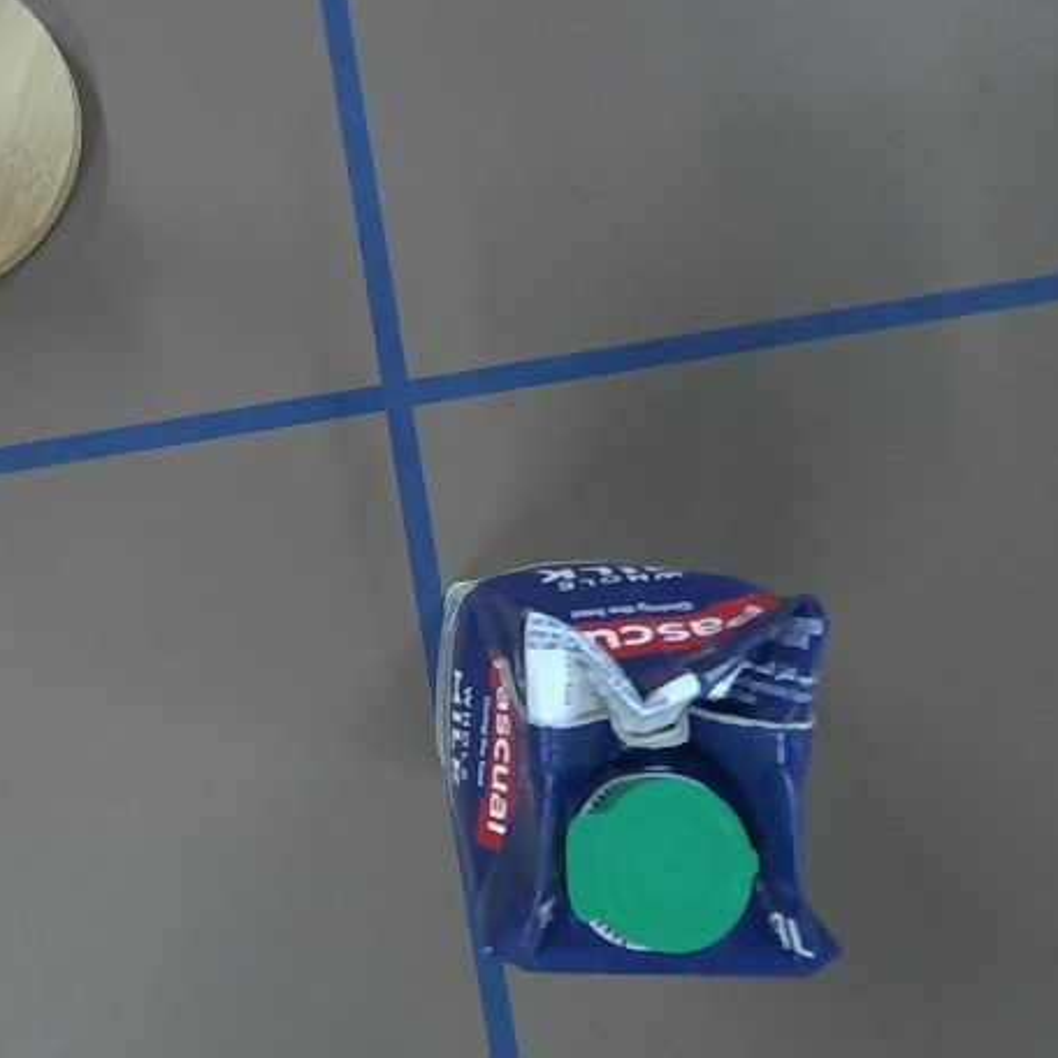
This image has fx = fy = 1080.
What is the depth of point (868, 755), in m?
0.39
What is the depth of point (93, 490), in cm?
39.6
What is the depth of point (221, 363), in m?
0.40
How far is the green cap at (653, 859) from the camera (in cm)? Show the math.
Physical size ≈ 3.4 cm
Edge pixels: (569, 837), (750, 886)
Size in pixels = √((750 - 569)² + (886 - 837)²) = 188 px
Distance from the camera = focal length × physical size / size in pixels = 1080 × 3.4 / 188 = 19.5 cm
